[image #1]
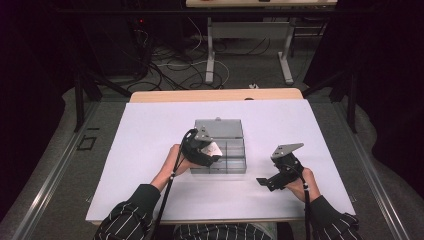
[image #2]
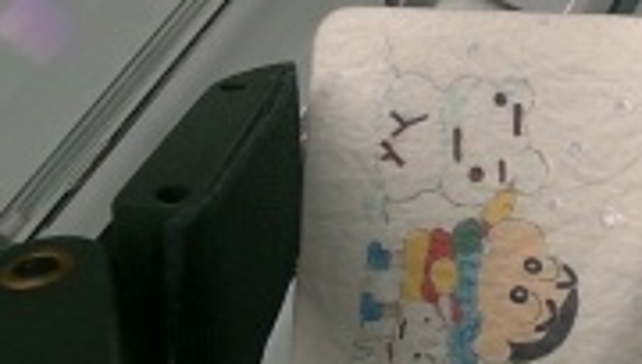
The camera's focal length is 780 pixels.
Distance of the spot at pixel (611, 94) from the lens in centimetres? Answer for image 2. 8.6 centimetres
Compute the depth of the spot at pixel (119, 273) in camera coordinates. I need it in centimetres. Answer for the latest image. 7.2 centimetres
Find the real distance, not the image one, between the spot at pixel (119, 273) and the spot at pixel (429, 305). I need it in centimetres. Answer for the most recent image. 3.3 centimetres
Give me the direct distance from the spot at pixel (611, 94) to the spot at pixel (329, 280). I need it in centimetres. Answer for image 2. 3.9 centimetres
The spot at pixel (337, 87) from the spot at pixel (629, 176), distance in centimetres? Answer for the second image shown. 3.6 centimetres
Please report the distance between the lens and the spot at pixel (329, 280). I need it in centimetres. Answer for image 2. 8.9 centimetres
